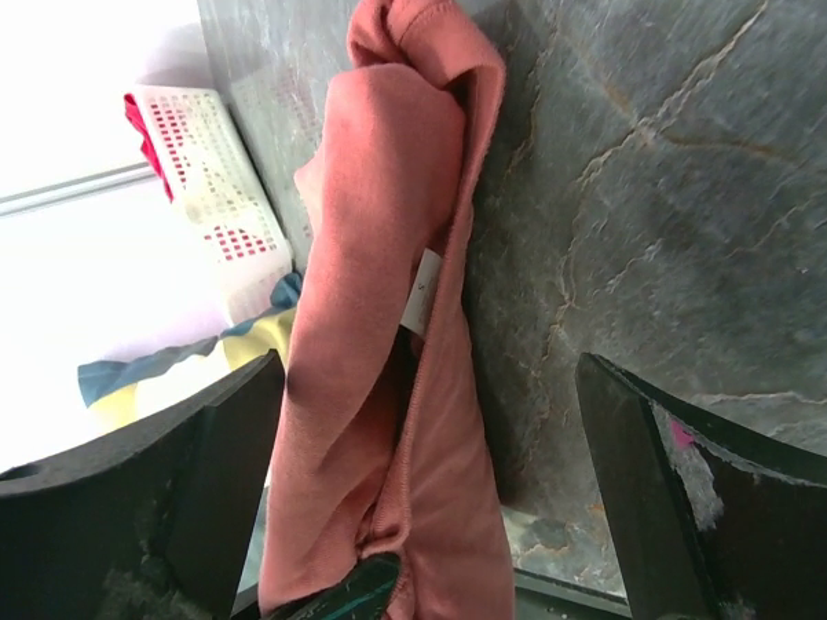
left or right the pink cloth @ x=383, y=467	left
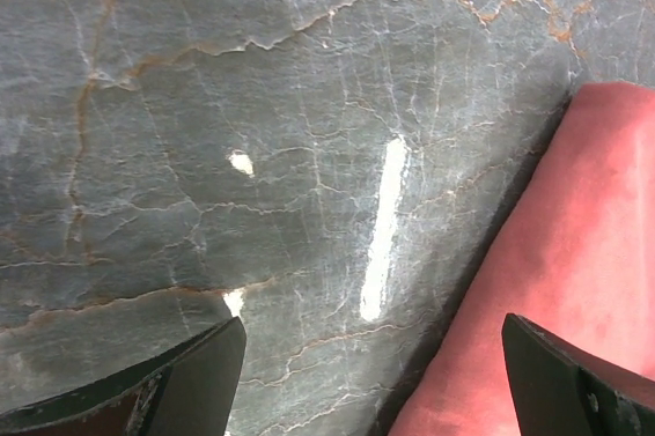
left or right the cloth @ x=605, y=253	right
